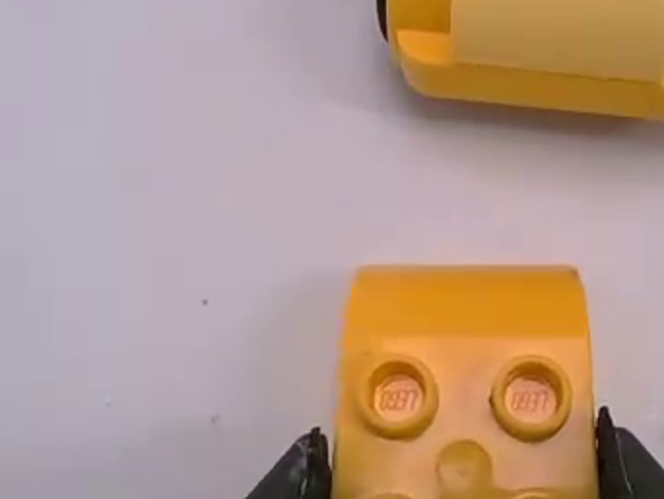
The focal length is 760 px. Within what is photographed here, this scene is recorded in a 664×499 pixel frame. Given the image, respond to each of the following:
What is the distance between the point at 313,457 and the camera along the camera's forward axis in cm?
8.8

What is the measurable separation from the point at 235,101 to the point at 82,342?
5.0cm

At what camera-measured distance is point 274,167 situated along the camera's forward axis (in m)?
0.14

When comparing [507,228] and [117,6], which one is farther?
[117,6]

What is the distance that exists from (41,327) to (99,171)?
2.9cm

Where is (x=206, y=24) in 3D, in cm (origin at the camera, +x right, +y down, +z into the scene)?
(-2.5, -4.5, 15.3)

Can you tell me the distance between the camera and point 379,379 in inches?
3.85

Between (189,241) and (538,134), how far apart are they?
0.06 metres

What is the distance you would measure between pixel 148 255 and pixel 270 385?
0.03 meters

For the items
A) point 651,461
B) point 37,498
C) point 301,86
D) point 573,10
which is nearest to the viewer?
point 651,461

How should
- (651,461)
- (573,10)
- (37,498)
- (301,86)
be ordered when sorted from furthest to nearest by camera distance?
(301,86)
(37,498)
(573,10)
(651,461)

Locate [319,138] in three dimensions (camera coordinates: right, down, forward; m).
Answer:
(-0.002, -0.020, 0.138)

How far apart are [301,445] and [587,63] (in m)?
0.07

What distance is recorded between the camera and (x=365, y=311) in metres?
0.10

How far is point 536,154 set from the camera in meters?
0.13

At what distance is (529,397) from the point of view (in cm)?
9.3

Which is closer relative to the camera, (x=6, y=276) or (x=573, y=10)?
(x=573, y=10)

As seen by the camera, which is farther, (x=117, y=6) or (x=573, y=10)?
(x=117, y=6)

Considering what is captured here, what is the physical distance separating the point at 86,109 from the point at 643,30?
0.10m

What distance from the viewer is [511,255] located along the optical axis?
12.2 cm

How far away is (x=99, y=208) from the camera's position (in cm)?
14.0

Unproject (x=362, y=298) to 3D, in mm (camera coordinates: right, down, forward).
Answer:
(4, 6, 104)

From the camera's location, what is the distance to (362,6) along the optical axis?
14.8 cm
